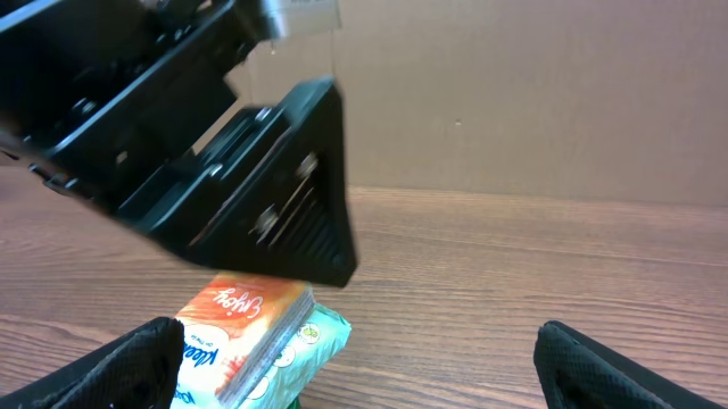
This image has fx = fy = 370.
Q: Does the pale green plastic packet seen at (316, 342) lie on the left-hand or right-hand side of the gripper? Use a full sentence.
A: To reach the pale green plastic packet seen at (316, 342), the hand has to go left.
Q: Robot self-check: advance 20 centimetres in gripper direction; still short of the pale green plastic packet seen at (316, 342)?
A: no
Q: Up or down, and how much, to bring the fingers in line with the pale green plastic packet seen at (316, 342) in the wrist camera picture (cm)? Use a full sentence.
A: In the gripper's frame, the pale green plastic packet seen at (316, 342) sits relative to its pointing line, up or down, at 7.8 centimetres down.
